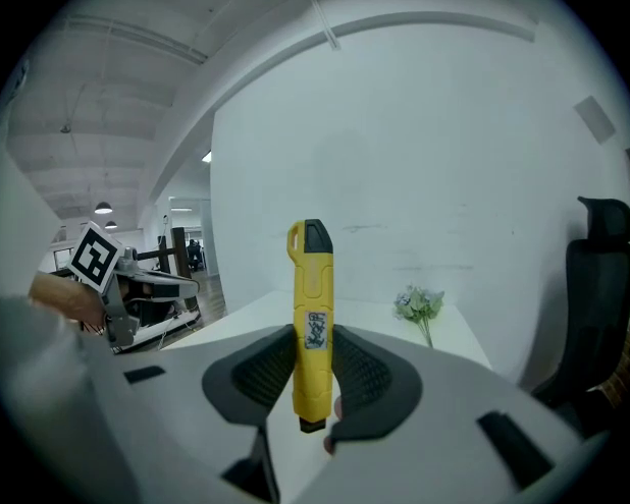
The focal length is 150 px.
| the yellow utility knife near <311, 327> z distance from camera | 4.1 inches |
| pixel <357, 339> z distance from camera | 3.3 inches |
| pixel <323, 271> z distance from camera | 4.3 inches |
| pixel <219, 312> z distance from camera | 82.3 inches |
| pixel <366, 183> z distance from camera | 20.0 inches |
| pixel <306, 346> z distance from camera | 4.0 inches |
